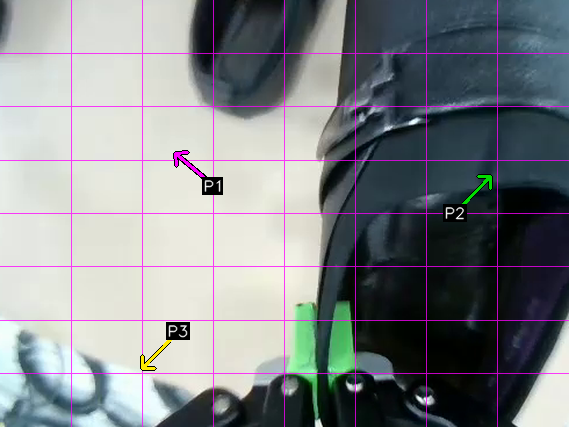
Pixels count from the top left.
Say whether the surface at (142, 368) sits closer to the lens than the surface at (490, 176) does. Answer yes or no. No
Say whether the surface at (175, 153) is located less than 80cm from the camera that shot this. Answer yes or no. Yes
